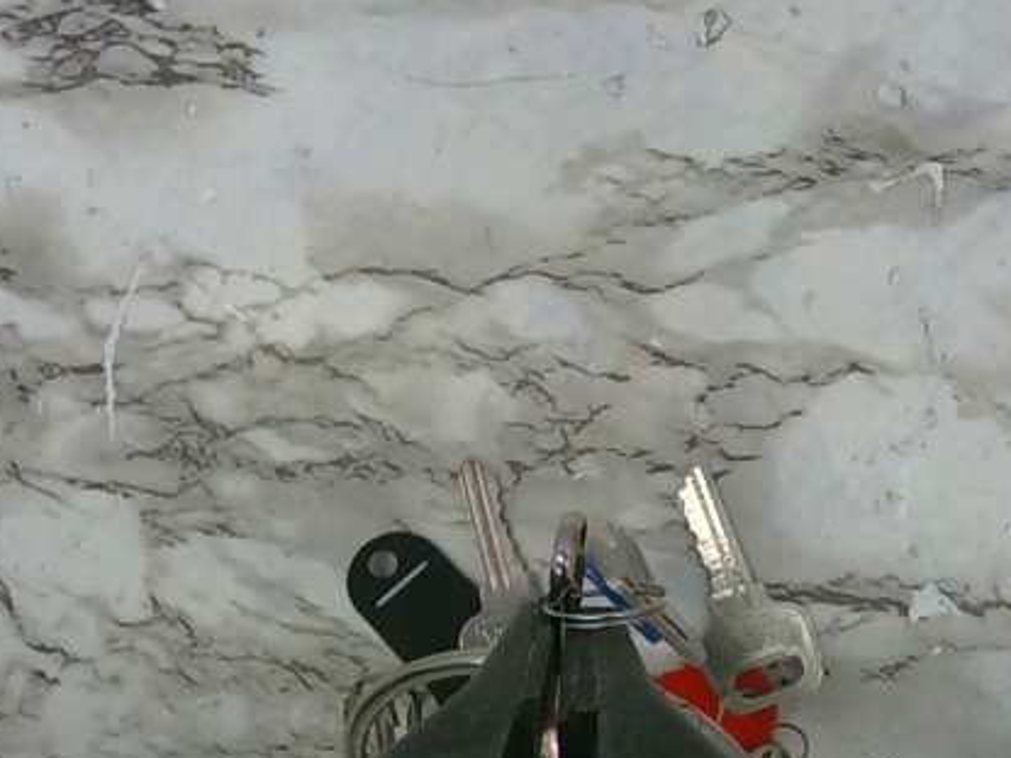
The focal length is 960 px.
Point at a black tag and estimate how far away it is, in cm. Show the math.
Position in the image: (408, 591)
Edge pixels: (366, 544), (456, 643)
Size in pixels = √((456 - 366)² + (643 - 544)²) = 134 px
Physical size ≈ 3.0 cm
Distance from the camera = focal length × physical size / size in pixels = 960 × 3.0 / 134 = 21.5 cm
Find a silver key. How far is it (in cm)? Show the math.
Position in the image: (766, 634)
Edge pixels: (691, 469), (779, 699)
Size in pixels = √((779 - 691)² + (699 - 469)²) = 246 px
Physical size ≈ 5.2 cm
Distance from the camera = focal length × physical size / size in pixels = 960 × 5.2 / 246 = 20.3 cm
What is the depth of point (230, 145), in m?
0.221
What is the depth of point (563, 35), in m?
0.212
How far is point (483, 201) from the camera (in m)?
0.214
